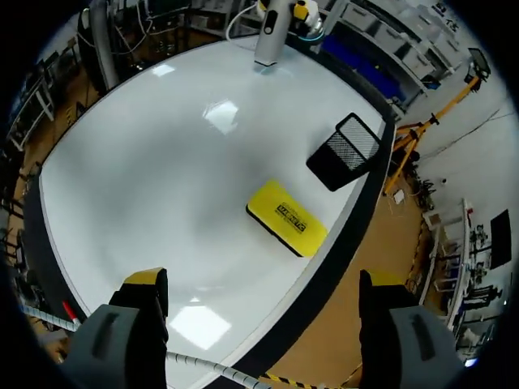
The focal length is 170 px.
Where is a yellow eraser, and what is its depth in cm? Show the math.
Pixel: (278, 212)
Opposite edges: (257, 192), (317, 248)
Apparent size = sqrt((317 - 257)**2 + (248 - 192)**2) = 82 px
Real size ~ 10.7 cm
Distance = focal length * real size / apparent size = 170 * 10.7 / 82 = 22.2 cm
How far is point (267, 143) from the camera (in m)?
0.272
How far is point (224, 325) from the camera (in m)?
0.173
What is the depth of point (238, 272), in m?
0.201
